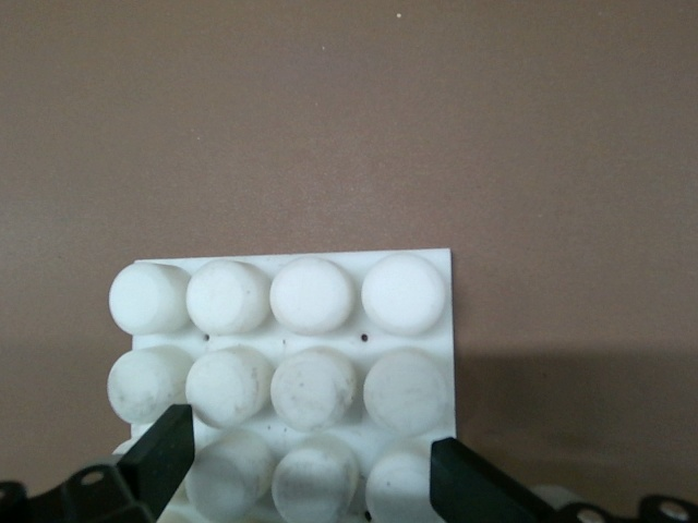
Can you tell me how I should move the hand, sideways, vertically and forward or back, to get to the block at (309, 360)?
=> Left 0.3 cm, up 3.0 cm, back 2.1 cm.
